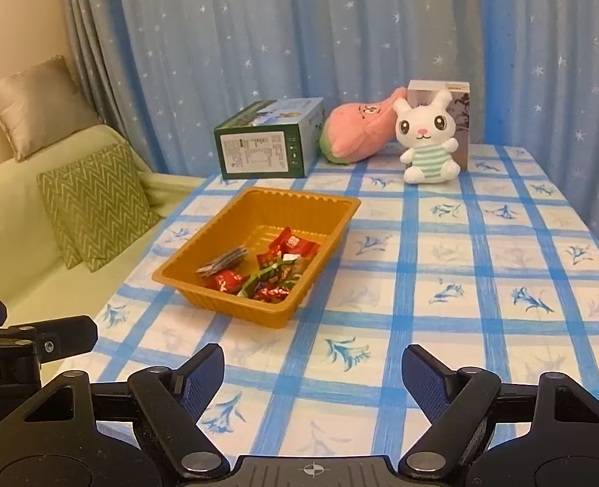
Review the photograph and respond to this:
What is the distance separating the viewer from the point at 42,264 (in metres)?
1.25

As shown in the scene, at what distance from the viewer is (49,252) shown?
1.27 metres

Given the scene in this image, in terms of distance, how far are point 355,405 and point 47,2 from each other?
6.534 feet

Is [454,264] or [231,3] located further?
[231,3]

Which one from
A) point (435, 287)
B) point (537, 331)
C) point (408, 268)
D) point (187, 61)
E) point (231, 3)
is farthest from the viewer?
point (187, 61)

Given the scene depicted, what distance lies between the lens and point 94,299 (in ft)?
3.71

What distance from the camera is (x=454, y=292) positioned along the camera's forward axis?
0.49 meters

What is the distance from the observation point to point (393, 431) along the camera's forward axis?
0.34m

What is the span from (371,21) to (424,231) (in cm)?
67.3

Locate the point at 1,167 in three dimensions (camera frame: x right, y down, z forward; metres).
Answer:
(-1.137, -0.301, 1.116)

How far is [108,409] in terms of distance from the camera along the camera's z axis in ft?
0.25

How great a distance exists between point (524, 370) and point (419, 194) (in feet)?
1.41

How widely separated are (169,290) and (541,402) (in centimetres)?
57.1

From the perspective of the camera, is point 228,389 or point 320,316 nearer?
point 228,389

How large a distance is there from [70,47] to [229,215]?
1.55 metres

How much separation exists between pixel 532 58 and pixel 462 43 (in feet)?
0.62

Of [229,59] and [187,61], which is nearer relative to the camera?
[229,59]

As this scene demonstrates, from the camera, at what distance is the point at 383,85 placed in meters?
1.02

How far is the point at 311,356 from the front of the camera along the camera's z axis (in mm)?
440

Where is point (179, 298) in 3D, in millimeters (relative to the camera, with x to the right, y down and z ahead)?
(-182, 82, 557)

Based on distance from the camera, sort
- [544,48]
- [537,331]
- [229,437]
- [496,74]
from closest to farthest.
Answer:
[229,437] < [537,331] < [544,48] < [496,74]

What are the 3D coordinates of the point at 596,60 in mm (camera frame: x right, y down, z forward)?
(717, -461, 647)

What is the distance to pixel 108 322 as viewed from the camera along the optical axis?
20.61 inches
